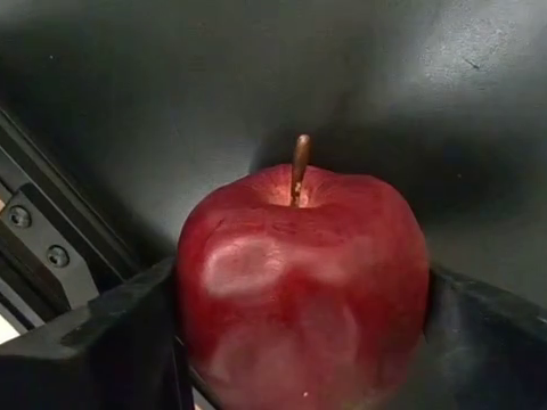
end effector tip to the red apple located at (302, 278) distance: 0.035m
